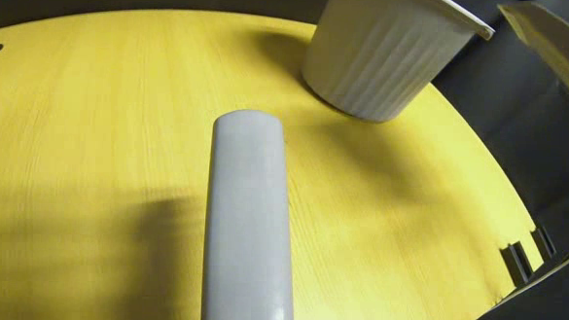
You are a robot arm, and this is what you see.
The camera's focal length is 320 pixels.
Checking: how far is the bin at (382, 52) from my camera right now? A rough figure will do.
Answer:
14 in.
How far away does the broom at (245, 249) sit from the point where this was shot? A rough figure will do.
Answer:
4 in.
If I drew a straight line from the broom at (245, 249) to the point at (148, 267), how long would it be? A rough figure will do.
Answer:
5 in.
